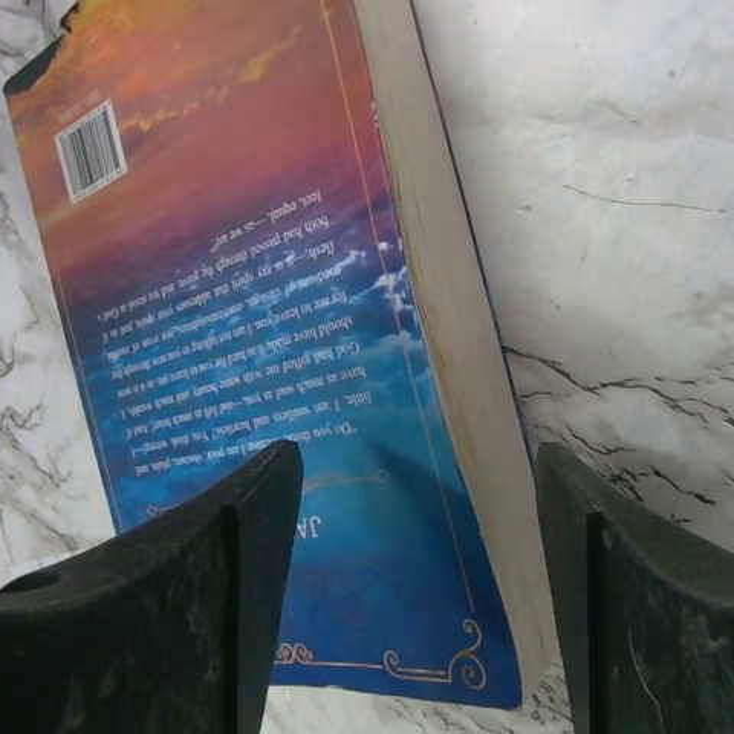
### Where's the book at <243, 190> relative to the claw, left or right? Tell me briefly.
With the gripper as reference, the book at <243, 190> sits to the left.

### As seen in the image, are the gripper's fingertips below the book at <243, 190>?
Yes.

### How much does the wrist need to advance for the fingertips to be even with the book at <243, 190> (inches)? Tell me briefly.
The approach-axis offset between the TCP and the book at <243, 190> is 2.7 in.

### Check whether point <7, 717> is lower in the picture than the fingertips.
Yes.

